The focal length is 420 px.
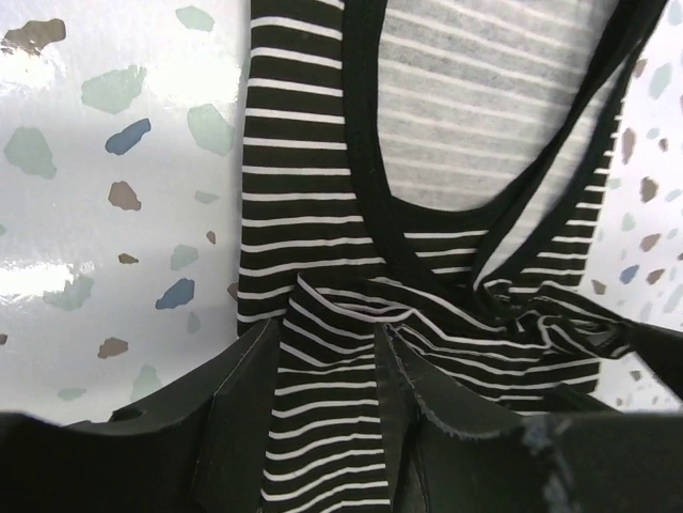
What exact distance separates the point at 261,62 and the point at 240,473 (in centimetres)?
12.4

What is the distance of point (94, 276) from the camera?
142mm

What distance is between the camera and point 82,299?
14.2 cm

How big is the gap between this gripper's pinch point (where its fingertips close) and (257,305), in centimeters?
3.2

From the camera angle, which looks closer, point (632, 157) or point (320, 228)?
point (320, 228)

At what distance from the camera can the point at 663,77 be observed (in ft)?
0.79

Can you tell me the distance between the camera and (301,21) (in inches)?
5.64

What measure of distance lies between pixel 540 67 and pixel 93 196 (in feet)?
0.66

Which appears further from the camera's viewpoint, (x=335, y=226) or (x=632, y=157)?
(x=632, y=157)

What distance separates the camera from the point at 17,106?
12.2 centimetres

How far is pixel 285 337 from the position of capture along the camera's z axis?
6.66 inches

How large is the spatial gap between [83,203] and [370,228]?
105 millimetres

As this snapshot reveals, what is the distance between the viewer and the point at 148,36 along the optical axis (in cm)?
13.1

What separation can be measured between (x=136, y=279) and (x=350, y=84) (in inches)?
4.17

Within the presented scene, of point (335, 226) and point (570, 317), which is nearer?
point (335, 226)

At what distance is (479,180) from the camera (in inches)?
7.89

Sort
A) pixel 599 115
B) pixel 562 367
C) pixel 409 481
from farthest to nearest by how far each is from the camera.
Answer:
pixel 562 367 > pixel 599 115 > pixel 409 481

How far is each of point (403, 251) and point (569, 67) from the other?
0.13 m

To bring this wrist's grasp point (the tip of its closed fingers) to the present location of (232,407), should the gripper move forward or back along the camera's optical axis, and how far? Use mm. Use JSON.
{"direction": "back", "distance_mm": 65}

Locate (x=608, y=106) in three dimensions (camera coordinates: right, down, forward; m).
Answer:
(0.134, -0.079, 0.212)

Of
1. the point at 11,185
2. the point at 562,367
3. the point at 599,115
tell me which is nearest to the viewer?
the point at 11,185

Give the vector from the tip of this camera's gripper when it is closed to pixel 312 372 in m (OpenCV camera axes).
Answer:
(-0.008, 0.024, 0.032)

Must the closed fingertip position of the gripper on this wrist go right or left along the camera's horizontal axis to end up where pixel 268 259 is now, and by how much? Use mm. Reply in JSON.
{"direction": "left", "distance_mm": 22}

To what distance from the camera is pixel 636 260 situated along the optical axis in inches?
10.97

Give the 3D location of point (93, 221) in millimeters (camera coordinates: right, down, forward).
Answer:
(-85, -13, 138)

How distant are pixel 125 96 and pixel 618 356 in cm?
25.7

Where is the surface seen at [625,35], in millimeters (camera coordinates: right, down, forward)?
(135, -109, 200)
